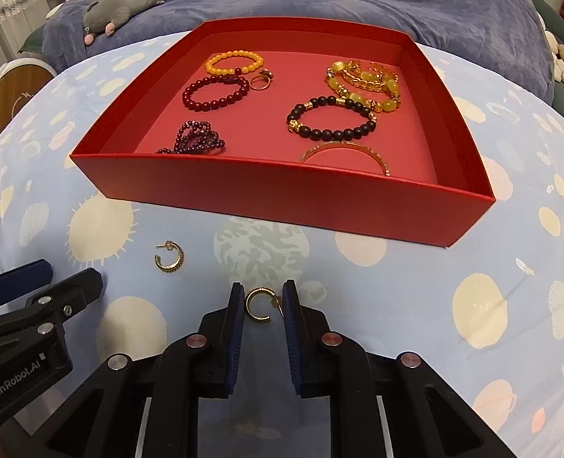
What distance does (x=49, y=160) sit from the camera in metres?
0.195

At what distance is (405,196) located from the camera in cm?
10.4

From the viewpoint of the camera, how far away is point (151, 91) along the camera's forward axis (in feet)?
0.607

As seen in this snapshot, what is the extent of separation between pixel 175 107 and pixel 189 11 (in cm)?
80.5

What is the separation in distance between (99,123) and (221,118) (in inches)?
3.91

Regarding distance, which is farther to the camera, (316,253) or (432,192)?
(316,253)

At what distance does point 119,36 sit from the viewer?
646 millimetres

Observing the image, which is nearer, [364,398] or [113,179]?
[364,398]

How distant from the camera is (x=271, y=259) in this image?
0.136 meters

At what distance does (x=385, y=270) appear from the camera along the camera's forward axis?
0.130 m

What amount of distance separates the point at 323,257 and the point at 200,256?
67mm

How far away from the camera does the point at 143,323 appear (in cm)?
11.9

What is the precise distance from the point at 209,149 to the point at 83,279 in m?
0.119

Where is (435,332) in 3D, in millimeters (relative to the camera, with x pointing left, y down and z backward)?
(-82, 54, -111)

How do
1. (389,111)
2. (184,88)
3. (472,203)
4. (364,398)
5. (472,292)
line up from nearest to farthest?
(364,398), (472,203), (472,292), (389,111), (184,88)

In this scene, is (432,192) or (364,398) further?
(432,192)

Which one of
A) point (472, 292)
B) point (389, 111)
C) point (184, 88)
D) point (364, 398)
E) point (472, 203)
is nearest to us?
point (364, 398)

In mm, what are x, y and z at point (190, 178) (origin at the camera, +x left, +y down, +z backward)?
(45, -25, -122)

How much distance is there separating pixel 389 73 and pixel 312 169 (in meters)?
0.215

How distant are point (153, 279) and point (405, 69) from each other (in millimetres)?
305

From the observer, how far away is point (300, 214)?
13.3 centimetres

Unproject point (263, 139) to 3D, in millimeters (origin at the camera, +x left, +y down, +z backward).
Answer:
(12, -65, -181)

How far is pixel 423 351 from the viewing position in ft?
0.352
